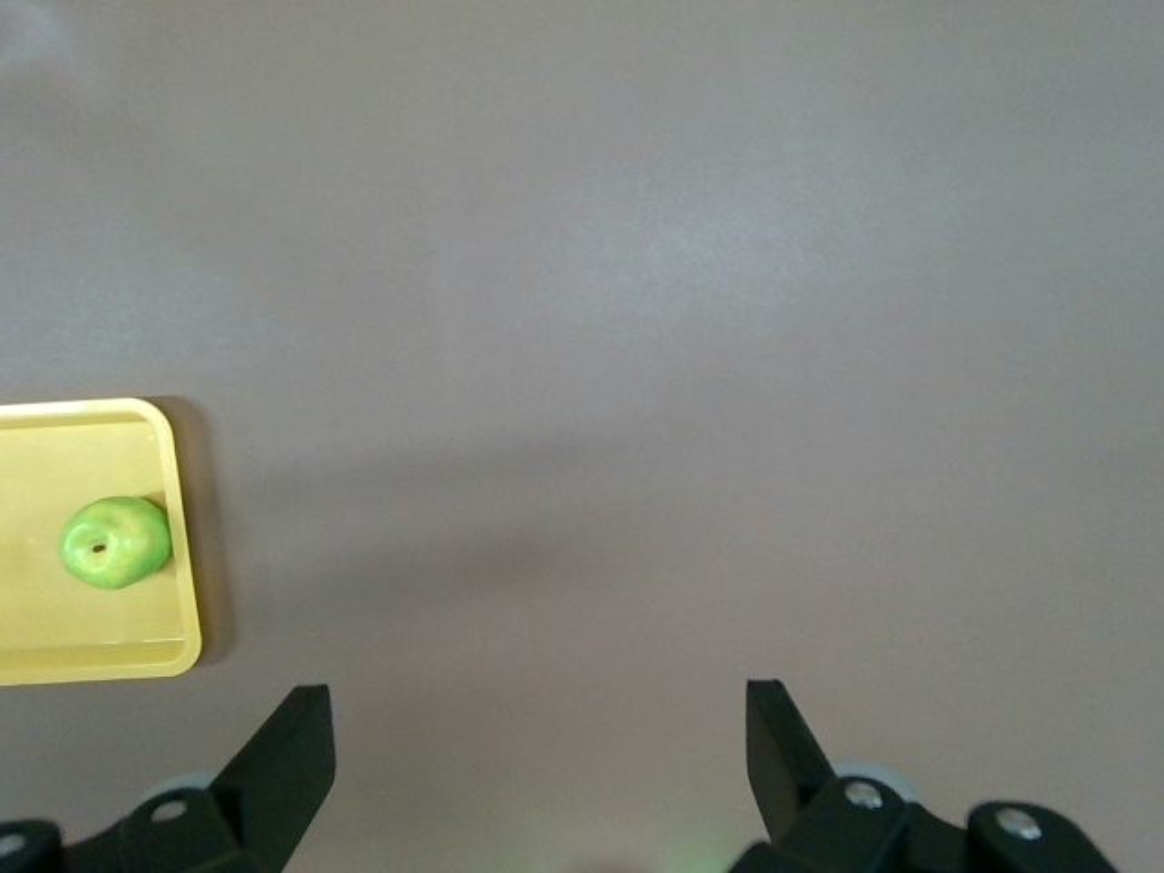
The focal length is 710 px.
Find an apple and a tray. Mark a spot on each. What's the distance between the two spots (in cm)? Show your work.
Apple: at (119, 542), depth ~ 60.1 cm
Tray: at (73, 439), depth ~ 64.9 cm
Gap in the image plane ~ 11.6 cm
Depth gap = 64.9 - 60.1 = 4.8 cm
Total distance = sqrt(gap in the image plane**2 + depth gap**2) = sqrt(11.6**2 + 4.8**2) = 12.6 cm
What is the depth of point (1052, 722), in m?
0.678
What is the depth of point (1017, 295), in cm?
61.8
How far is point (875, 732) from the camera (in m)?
0.683
